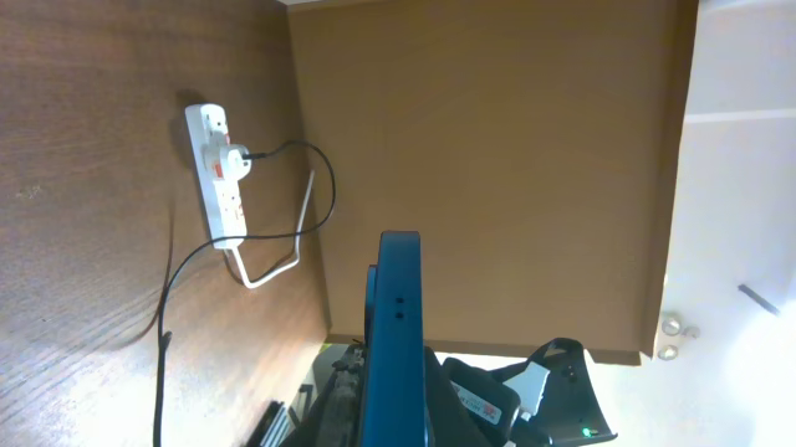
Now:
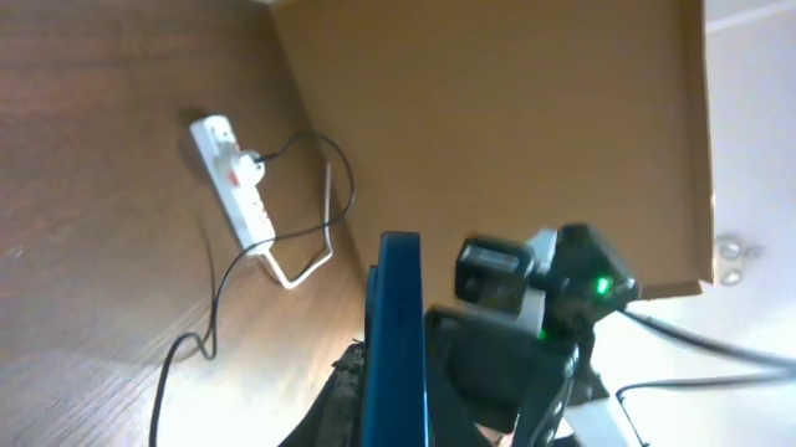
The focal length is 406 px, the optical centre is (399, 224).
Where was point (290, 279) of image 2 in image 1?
[251, 280]
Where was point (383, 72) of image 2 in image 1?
[384, 96]
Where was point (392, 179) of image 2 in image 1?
[372, 200]
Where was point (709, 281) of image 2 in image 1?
[649, 354]
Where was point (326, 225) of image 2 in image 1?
[298, 234]
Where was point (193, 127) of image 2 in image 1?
[188, 110]
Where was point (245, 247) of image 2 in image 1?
[212, 239]
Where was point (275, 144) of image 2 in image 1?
[266, 145]
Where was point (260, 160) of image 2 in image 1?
[248, 157]
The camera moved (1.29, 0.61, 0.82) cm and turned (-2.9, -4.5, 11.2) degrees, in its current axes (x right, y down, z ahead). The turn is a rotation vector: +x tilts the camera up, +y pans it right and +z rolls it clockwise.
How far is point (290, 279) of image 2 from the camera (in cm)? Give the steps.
In image 1: (251, 280)
Lens distortion: small
Corrected for the turn = (251, 280) rotated by (2.9, 4.5, -11.2) degrees = (298, 282)
Shift in x = 298 - 290 = 8 px, too small to triangulate
Depth: about 70.8 cm
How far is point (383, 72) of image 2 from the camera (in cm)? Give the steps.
In image 1: (384, 96)
Lens distortion: small
Corrected for the turn = (384, 96) rotated by (2.9, 4.5, -11.2) degrees = (389, 76)
Shift in x = 389 - 383 = 6 px, too small to triangulate
Depth: about 85.8 cm
